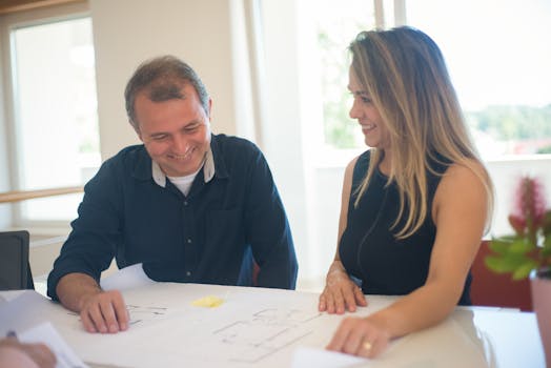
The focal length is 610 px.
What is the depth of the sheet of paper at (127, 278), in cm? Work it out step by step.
Opposite edges: (100, 284), (146, 274)
Actual span ~ 13.7 cm
Apparent span = sqrt((146 - 100)**2 + (284 - 274)**2) = 47 px
Depth = focal length * actual span / apparent span = 610 * 13.7 / 47 = 177.8 cm
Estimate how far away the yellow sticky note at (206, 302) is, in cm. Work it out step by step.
Opposite edges: (192, 302), (223, 302)
Actual span ~ 7.6 cm
Apparent span = 223 - 192 = 31 px
Depth = focal length * actual span / apparent span = 610 * 7.6 / 31 = 149.5 cm
